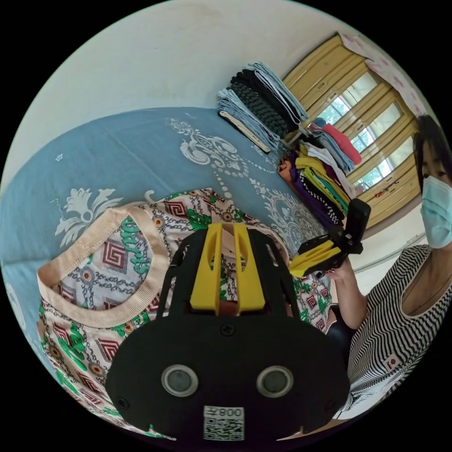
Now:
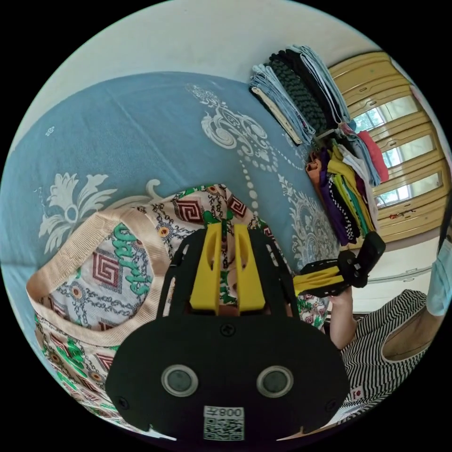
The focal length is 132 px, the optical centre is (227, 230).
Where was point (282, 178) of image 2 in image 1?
[254, 181]
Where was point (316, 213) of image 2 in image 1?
[294, 206]
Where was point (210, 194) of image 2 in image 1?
[191, 196]
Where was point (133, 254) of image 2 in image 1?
[136, 242]
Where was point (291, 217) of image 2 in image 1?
[266, 209]
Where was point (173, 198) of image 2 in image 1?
[164, 200]
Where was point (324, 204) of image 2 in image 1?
[301, 197]
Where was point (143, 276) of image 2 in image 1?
[144, 258]
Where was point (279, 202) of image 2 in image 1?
[253, 199]
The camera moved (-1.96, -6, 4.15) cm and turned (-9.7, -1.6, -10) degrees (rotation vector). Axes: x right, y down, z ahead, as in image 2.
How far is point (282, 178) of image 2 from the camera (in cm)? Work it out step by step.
In image 1: (254, 181)
Lens distortion: too large to triangulate
Depth ≈ 30.2 cm
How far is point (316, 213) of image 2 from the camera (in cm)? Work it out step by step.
In image 1: (294, 206)
Lens distortion: too large to triangulate
Depth ≈ 37.3 cm
